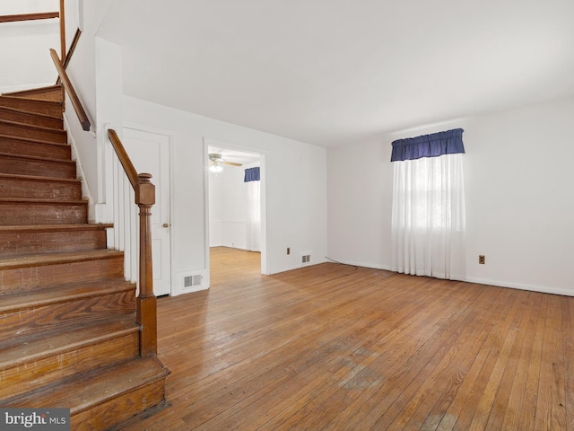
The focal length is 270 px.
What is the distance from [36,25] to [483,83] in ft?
19.7

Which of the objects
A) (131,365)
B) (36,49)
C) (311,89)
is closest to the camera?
(131,365)

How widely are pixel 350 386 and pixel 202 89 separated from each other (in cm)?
314

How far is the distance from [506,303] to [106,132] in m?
4.52

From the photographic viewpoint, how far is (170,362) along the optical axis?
6.52ft

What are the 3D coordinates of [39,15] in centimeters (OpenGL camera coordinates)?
(-345, 278, -379)

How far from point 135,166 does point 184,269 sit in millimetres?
1442

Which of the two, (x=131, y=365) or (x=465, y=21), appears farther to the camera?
(x=465, y=21)

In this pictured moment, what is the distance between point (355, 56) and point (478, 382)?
8.71 feet

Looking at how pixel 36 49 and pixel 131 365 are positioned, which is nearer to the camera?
pixel 131 365

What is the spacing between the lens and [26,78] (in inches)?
155

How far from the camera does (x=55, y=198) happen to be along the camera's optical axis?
2447 mm

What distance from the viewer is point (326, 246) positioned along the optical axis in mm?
5883

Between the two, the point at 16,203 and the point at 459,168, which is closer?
the point at 16,203

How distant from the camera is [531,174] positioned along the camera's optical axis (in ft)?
11.9

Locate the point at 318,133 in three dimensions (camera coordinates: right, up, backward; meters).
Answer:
(0.56, 1.44, -4.76)

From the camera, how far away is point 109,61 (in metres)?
2.29

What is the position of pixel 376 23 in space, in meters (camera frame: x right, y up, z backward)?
(0.66, 1.41, -2.00)

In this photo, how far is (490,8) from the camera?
73.0 inches

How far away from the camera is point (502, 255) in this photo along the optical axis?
12.6 feet

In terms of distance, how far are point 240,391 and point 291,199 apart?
3.75 meters

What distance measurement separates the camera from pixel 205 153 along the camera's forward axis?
3871 mm

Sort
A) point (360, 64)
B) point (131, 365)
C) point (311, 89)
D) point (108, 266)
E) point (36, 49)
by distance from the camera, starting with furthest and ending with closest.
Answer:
1. point (36, 49)
2. point (311, 89)
3. point (360, 64)
4. point (108, 266)
5. point (131, 365)
